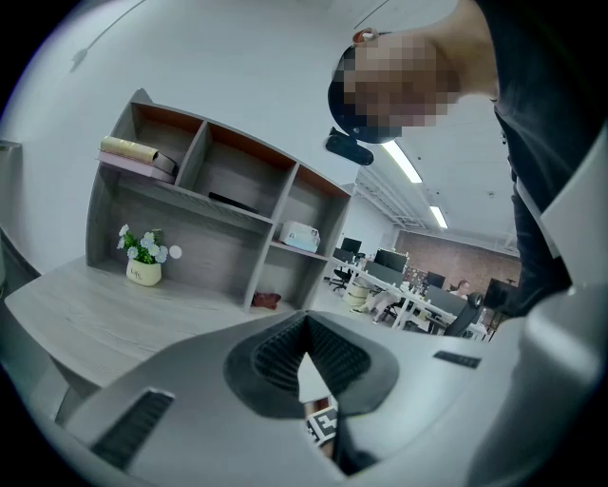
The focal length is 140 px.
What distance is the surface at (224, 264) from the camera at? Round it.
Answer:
Maybe 50 cm.
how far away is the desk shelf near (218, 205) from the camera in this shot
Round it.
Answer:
Its depth is about 37 cm.
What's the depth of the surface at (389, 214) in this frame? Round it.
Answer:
Around 391 cm.
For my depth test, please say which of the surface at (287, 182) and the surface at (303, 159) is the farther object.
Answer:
That would be the surface at (303, 159).
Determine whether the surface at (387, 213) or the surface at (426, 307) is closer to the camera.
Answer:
Going with the surface at (426, 307).
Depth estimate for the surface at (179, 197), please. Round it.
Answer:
Somewhere near 38 cm.
